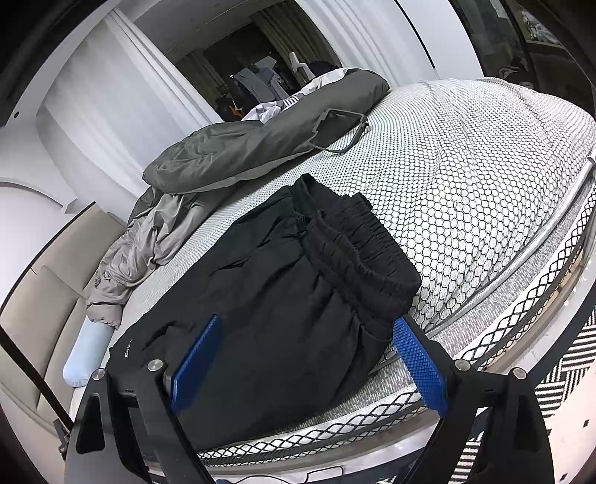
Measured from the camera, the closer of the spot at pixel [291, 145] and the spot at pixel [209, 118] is the spot at pixel [291, 145].
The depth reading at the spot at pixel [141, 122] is 1139 mm.
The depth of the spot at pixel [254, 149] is 546 mm.
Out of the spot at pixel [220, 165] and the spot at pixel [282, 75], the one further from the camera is the spot at pixel [282, 75].
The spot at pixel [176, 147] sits 794 mm from the camera.
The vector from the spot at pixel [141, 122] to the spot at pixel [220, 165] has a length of 1295 mm.
